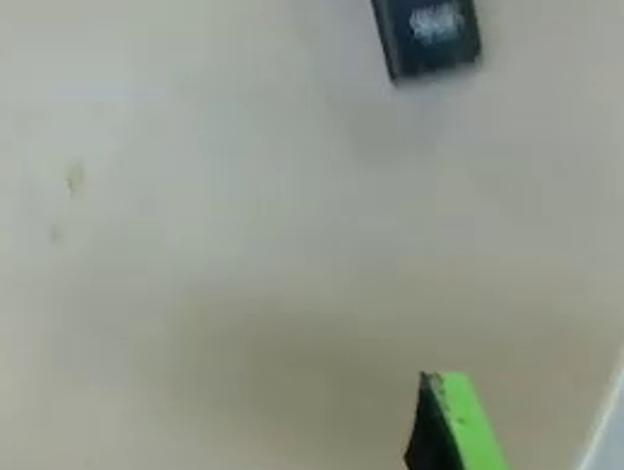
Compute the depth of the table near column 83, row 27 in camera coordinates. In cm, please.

31.4 cm.

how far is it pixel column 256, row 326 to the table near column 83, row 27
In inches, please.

5.1 in.

